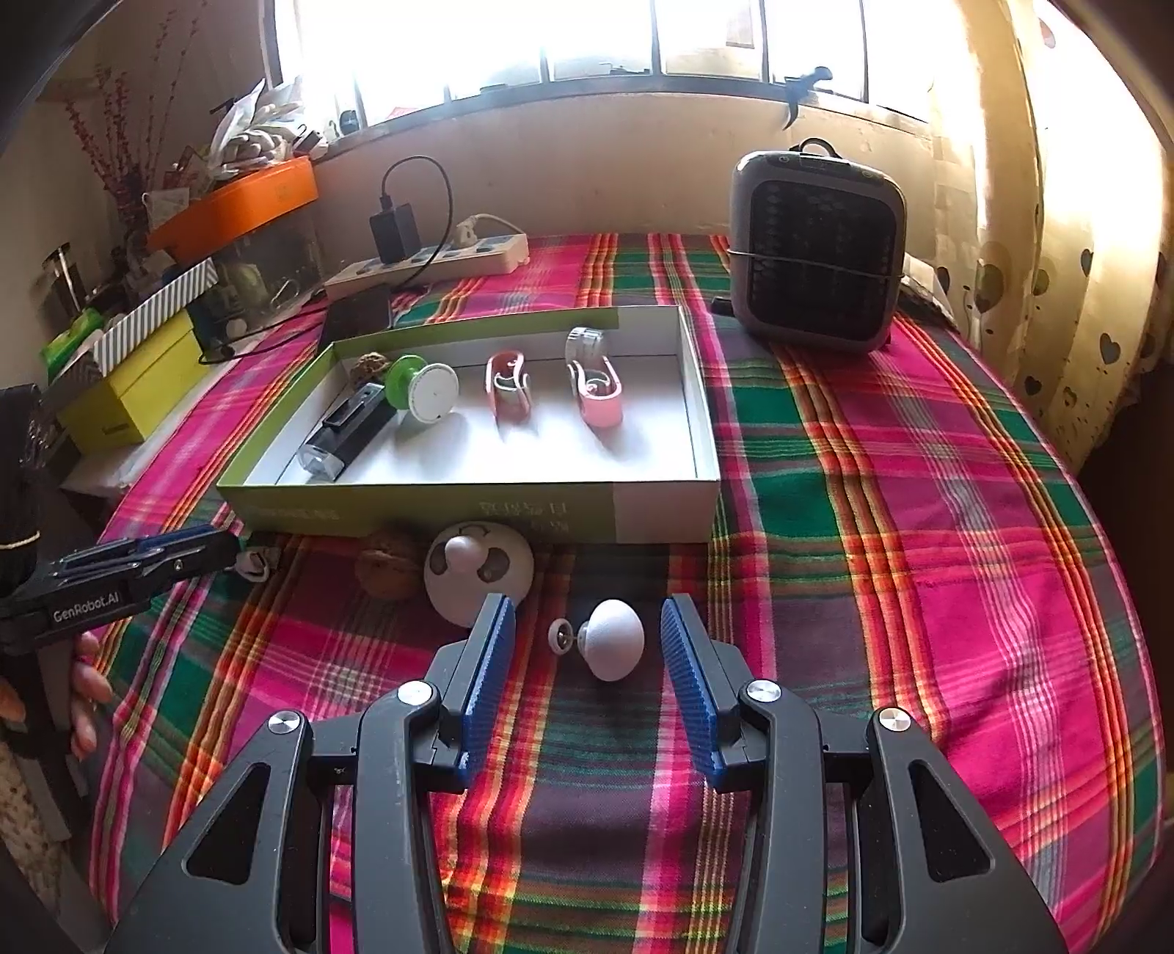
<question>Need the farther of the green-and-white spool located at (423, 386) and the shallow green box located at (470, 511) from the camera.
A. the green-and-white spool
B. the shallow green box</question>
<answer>A</answer>
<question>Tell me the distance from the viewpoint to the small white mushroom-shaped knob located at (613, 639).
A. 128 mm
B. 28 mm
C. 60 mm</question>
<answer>A</answer>
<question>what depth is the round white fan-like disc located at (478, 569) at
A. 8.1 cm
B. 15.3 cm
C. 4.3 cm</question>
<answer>B</answer>
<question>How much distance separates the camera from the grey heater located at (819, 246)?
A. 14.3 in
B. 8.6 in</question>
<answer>B</answer>
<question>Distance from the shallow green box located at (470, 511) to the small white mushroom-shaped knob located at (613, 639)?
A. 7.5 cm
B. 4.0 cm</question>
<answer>A</answer>
